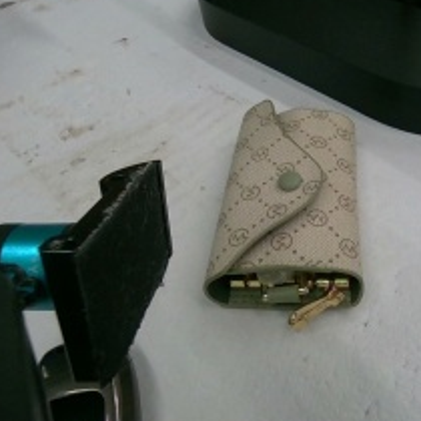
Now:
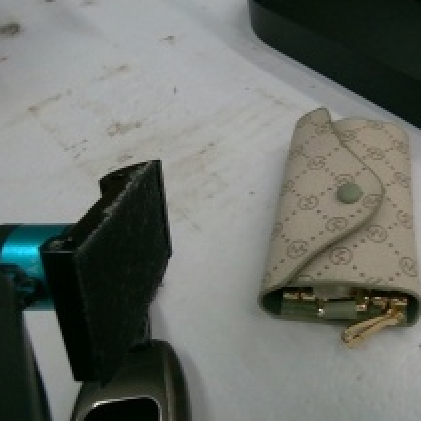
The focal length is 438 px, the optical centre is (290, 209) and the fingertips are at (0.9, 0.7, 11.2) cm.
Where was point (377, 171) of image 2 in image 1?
[319, 158]
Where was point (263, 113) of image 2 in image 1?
[215, 109]
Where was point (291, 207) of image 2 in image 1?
[235, 198]
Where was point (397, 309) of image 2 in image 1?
[339, 290]
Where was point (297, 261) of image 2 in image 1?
[238, 249]
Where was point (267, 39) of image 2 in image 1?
[220, 36]
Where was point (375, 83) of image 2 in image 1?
[325, 74]
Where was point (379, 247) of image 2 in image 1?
[320, 231]
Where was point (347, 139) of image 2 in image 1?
[291, 129]
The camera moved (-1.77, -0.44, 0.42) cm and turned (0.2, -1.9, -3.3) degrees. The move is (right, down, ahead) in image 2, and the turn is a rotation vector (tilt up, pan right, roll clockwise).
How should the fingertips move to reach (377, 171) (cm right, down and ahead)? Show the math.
Match in image 1: (319, 158)
Lens distortion: small
With the camera's turn undone = (319, 158) rotated by (-0.2, 1.9, 3.3) degrees = (336, 162)
Parallax in x = 336 - 377 = -41 px
Pixels from centre = 336 - 290 = 46 px
Depth = (focal length * move right - pixels from centre * move ahead) / parallax = (438 * (-1.77) - 46 * 0.42) / (-41) = (-775.26 - 19.32) / (-41) = -794.58 / (-41) = 19.4 cm
Right of the camera = (x - centre x) * depth / focal length = (377 - 290) * 19.4 / 438 = 3.9 cm
Down from the camera = (y - centre y) * depth / focal length = (171 - 209) * 19.4 / 438 = -1.7 cm
Offset = (right, down, depth) - fingertips = (3.9, -1.7, 19.4) - (0.9, 0.7, 11.2) = (3.0, -2.4, 8.2) cm
Between the fingers? no
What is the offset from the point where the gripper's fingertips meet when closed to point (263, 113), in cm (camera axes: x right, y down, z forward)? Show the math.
Match in image 1: (215, 109)
Lens distortion: small
With the camera's turn undone = (215, 109) rotated by (-0.2, 1.9, 3.3) degrees = (236, 107)
Parallax in x = 236 - 263 = -27 px
Pixels from centre = 236 - 290 = -54 px
Depth = (focal length * move right - pixels from centre * move ahead) / parallax = (438 * (-1.77) - (-54) * 0.42) / (-27) = (-775.26 - (-22.68)) / (-27) = -752.58 / (-27) = 27.9 cm
Right of the camera = (x - centre x) * depth / focal length = (263 - 290) * 27.9 / 438 = -1.7 cm
Down from the camera = (y - centre y) * depth / focal length = (113 - 209) * 27.9 / 438 = -6.1 cm
Offset = (right, down, depth) - fingertips = (-1.7, -6.1, 27.9) - (0.9, 0.7, 11.2) = (-2.6, -6.8, 16.7) cm
Between the fingers? no
